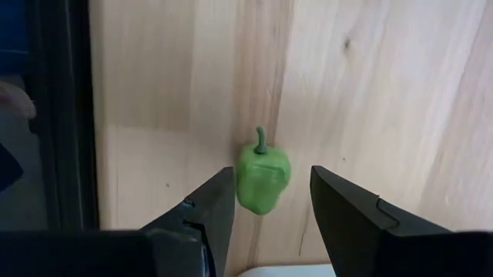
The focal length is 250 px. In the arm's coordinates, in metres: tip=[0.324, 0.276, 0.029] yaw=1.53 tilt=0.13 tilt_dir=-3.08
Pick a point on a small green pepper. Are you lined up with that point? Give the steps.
Small green pepper: pixel (263, 177)
Where the gripper would land: (268, 174)
Error right in the image ~ -0.003 m
Error up in the image ~ -0.001 m
Image right, in the arm's axes = (cos(yaw), sin(yaw)) = (cos(1.53), sin(1.53)) = (0.041, 0.999)
Image up, in the arm's axes = (-sin(yaw), cos(yaw)) = (-0.999, 0.041)
Move = error right * image right + error up * image up = -0.003 * (0.041, 0.999) + (-0.001) * (-0.999, 0.041) = (0.001, -0.003) m
Target = tip + move = (0.324, 0.276) + (0.001, -0.003) = (0.325, 0.273) m
Distance to move = sqrt(0.001**2 + (-0.003)**2) = 0.003 m
Lined up (within 0.02 m)? 0.003 < 0.02, so yes
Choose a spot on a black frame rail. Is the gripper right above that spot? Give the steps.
Black frame rail: pixel (62, 115)
Where the gripper would land: (268, 174)
Error right in the image ~ -0.104 m
Error up in the image ~ 0.025 m
Image right, in the arm's axes = (cos(yaw), sin(yaw)) = (cos(1.53), sin(1.53)) = (0.041, 0.999)
Image up, in the arm's axes = (-sin(yaw), cos(yaw)) = (-0.999, 0.041)
Move = error right * image right + error up * image up = -0.104 * (0.041, 0.999) + 0.025 * (-0.999, 0.041) = (-0.029, -0.103) m
Target = tip + move = (0.324, 0.276) + (-0.029, -0.103) = (0.295, 0.173) m
Distance to move = sqrt((-0.029)**2 + (-0.103)**2) = 0.107 m
Lined up (within 0.02 m)? 0.107 >= 0.02, so no
